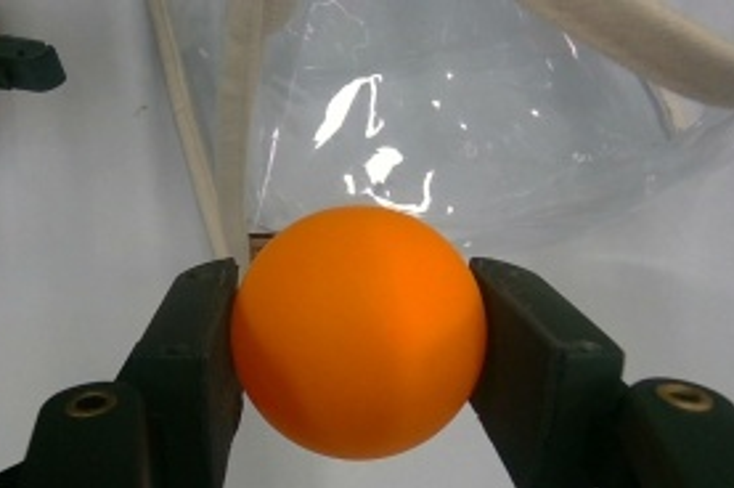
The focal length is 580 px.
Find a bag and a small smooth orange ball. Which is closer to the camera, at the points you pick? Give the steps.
Bag: at (494, 115), depth ≈ 30.4 cm
Small smooth orange ball: at (356, 319), depth ≈ 8.7 cm
Comparison: 8.7 < 30.4
Closer to the camera: small smooth orange ball
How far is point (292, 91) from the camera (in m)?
0.32
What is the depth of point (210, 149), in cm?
30.3
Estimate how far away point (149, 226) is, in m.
0.30
